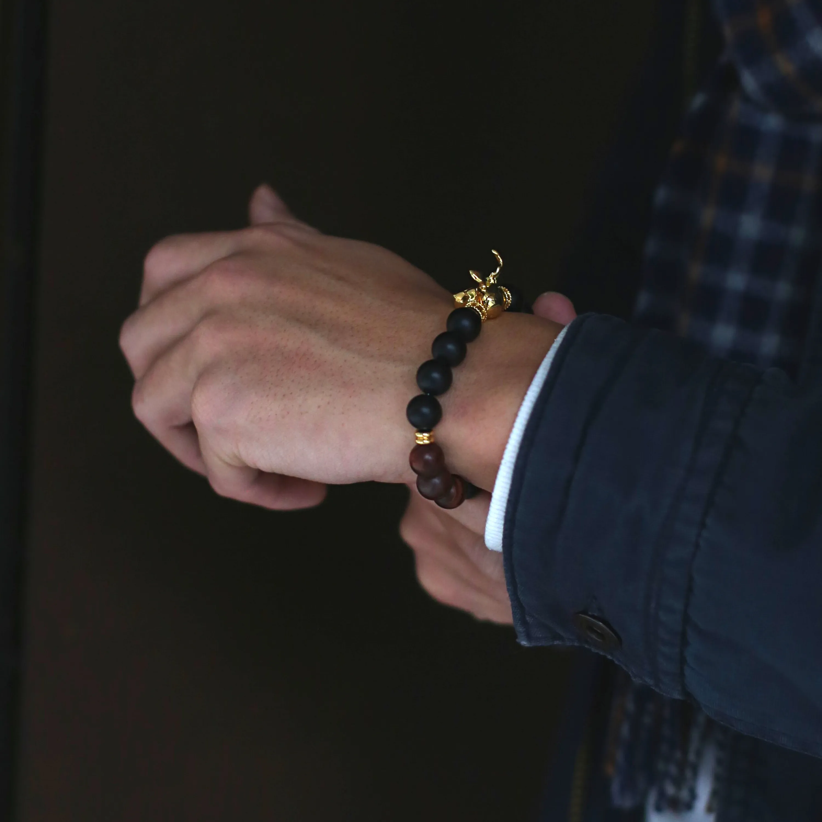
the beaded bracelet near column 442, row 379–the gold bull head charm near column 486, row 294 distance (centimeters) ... 3.8
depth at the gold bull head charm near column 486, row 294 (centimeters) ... 37.4
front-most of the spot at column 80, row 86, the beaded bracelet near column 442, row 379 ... beaded bracelet near column 442, row 379
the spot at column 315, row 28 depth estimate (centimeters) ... 53.6
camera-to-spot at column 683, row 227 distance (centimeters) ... 50.5
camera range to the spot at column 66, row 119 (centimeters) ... 46.9
